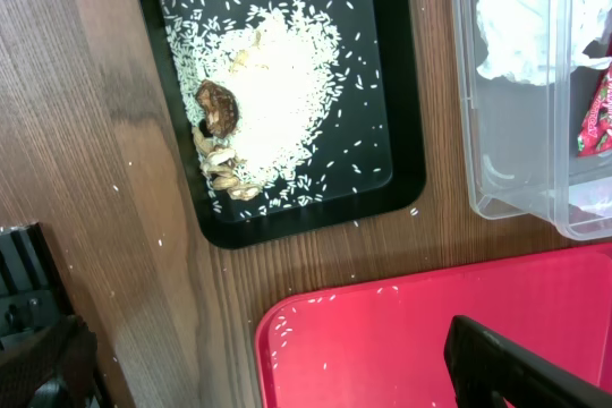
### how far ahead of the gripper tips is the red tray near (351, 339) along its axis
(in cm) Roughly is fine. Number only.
21

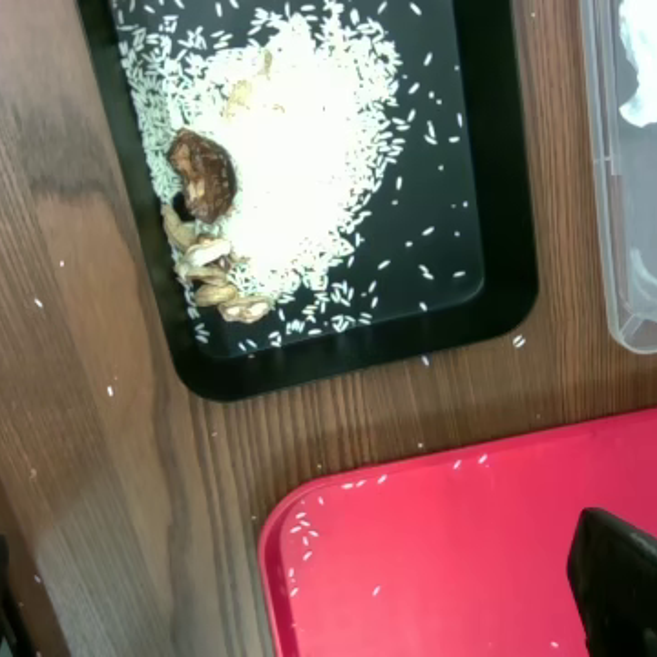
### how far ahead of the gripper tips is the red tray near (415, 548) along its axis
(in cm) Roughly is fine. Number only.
21

